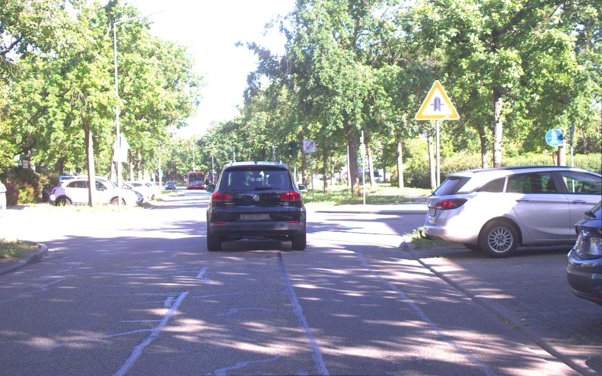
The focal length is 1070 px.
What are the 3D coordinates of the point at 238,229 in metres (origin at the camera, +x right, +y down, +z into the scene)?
(-1.05, 0.79, 18.79)

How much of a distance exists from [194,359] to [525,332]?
3.46 metres

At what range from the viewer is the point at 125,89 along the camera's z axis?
156ft

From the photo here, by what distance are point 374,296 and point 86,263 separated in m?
7.51

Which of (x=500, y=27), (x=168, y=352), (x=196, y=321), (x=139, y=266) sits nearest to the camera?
(x=168, y=352)

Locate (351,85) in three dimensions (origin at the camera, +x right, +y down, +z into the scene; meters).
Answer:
(2.27, -4.22, 46.07)

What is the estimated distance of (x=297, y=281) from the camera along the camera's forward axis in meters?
14.8

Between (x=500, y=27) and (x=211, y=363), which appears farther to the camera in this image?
(x=500, y=27)

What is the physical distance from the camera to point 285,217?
1885cm

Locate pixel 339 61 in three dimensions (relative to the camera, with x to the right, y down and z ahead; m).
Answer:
(1.75, -5.31, 46.76)

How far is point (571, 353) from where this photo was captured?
353 inches

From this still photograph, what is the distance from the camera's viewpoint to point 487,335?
395 inches

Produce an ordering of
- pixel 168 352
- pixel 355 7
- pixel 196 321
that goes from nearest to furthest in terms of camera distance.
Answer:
pixel 168 352 < pixel 196 321 < pixel 355 7

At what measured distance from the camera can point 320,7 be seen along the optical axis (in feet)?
156

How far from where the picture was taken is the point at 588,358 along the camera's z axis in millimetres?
8543

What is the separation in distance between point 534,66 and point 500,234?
19.0 ft

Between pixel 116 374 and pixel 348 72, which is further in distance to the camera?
pixel 348 72

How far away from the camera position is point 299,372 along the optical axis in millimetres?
8218

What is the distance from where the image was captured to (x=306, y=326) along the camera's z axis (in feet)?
34.3

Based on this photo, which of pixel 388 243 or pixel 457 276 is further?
pixel 388 243

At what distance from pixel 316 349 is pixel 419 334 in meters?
1.30

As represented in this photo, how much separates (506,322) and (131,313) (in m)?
3.97

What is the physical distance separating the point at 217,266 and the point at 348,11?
31.7m
